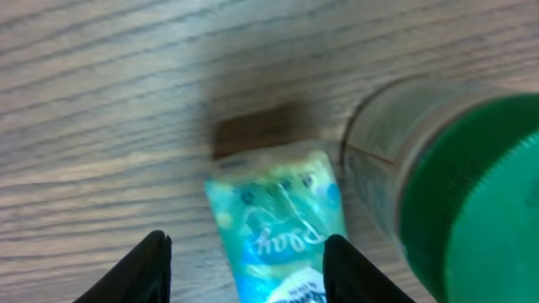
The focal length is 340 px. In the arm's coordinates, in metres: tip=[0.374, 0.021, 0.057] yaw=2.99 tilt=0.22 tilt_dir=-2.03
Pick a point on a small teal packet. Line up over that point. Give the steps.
Small teal packet: pixel (275, 222)
Going straight down, the gripper lands at: (252, 218)
Offset right in the picture ≈ 0.007 m
Offset up in the picture ≈ -0.001 m
Picture right, in the arm's axes = (cos(yaw), sin(yaw)) = (cos(2.99), sin(2.99)) = (-0.989, 0.151)
Picture up, in the arm's axes = (-sin(yaw), cos(yaw)) = (-0.151, -0.989)
Move = offset right × picture right + offset up × picture up = 0.007 × (-0.989, 0.151) + (-0.001) × (-0.151, -0.989) = (-0.007, 0.002) m
New position = tip + move = (0.374, 0.021) + (-0.007, 0.002) = (0.367, 0.023) m
Distance to move = √((-0.007)² + 0.002²) = 0.007 m
Lined up before the move (within 0.02 m)? 0.007 < 0.02, so yes
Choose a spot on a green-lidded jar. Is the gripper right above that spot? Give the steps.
Green-lidded jar: pixel (491, 190)
Going straight down, the gripper lands at: (252, 218)
Offset right in the picture ≈ 0.050 m
Offset up in the picture ≈ 0.025 m
Picture right, in the arm's axes = (cos(yaw), sin(yaw)) = (cos(2.99), sin(2.99)) = (-0.989, 0.151)
Picture up, in the arm's axes = (-sin(yaw), cos(yaw)) = (-0.151, -0.989)
Move = offset right × picture right + offset up × picture up = 0.050 × (-0.989, 0.151) + 0.025 × (-0.151, -0.989) = (-0.053, -0.017) m
New position = tip + move = (0.374, 0.021) + (-0.053, -0.017) = (0.321, 0.004) m
Distance to move = √((-0.053)² + (-0.017)²) = 0.056 m
Lined up (within 0.02 m)? 0.056 ≥ 0.02, so no
